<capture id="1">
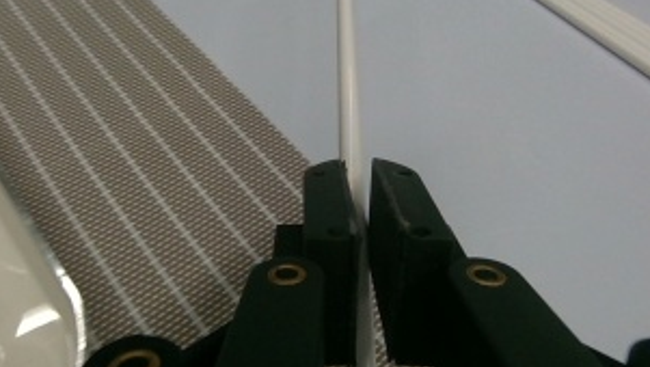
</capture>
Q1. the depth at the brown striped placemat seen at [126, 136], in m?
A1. 0.170 m.

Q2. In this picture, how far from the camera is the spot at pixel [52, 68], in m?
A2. 0.184 m.

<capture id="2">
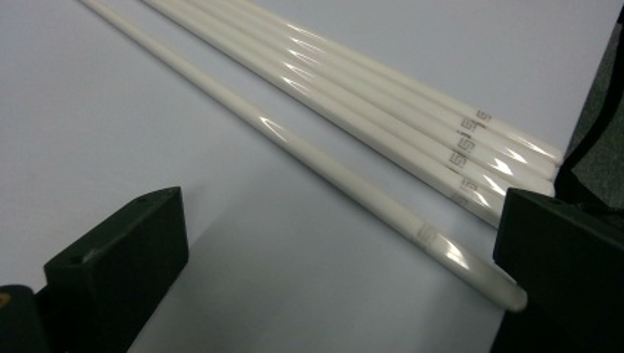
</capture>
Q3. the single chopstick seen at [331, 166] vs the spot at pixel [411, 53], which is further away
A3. The spot at pixel [411, 53].

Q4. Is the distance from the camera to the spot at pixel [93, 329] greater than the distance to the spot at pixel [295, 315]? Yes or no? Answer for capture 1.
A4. Yes.

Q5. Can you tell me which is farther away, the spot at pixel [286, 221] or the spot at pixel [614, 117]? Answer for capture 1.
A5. The spot at pixel [614, 117].

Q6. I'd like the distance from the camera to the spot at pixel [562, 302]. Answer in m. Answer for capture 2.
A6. 0.068 m.

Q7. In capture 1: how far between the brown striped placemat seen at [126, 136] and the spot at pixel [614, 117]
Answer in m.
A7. 0.200 m.

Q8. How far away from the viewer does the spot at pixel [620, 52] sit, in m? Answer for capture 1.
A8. 0.224 m.

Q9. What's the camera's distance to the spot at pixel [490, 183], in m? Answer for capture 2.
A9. 0.109 m.

